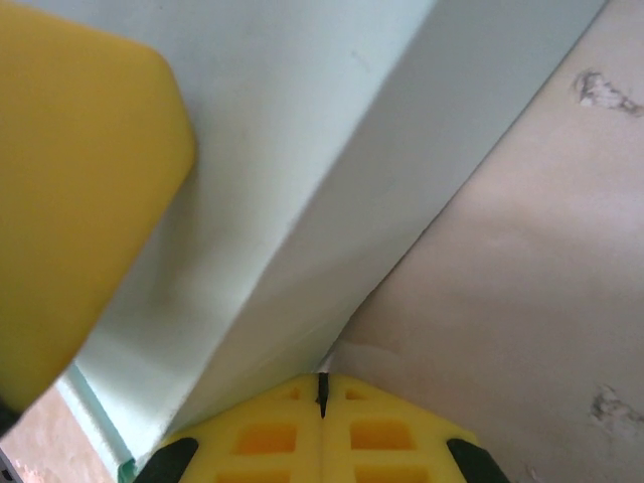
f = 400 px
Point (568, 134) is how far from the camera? 7.0 centimetres
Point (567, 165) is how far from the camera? 7.0 centimetres
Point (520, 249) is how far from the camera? 7.4 centimetres
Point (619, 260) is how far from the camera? 6.5 centimetres
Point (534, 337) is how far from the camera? 7.1 centimetres
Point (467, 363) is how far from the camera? 7.8 centimetres
